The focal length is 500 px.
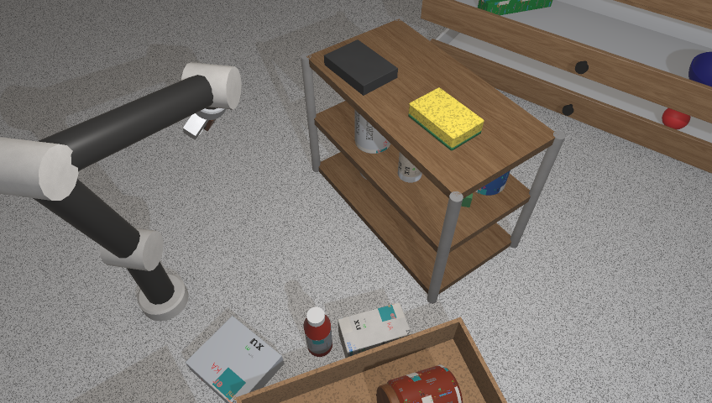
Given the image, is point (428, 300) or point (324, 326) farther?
point (428, 300)

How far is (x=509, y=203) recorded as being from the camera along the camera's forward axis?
928mm

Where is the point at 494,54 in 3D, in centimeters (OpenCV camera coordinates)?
(40.4, -42.6, 146.9)

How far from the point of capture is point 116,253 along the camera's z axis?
793mm

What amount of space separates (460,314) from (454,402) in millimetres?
211

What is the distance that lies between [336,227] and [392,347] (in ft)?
1.074

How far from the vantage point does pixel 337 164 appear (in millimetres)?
1195

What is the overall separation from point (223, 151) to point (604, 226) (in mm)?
899

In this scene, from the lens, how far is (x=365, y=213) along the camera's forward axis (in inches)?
43.46

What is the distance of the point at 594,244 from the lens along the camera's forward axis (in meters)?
1.071

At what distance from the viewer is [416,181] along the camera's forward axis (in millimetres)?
962

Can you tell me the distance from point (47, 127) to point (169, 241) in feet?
1.757

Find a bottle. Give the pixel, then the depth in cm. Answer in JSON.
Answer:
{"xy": [317, 332], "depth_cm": 84.9}

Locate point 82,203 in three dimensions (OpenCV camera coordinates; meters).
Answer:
(-0.359, 0.003, 0.662)

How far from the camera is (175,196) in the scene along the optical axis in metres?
1.158

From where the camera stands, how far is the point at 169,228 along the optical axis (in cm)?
110.2

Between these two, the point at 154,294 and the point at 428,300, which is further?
the point at 428,300

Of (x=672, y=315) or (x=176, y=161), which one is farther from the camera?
(x=176, y=161)

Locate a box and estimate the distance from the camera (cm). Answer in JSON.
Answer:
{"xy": [235, 361], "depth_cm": 87.6}
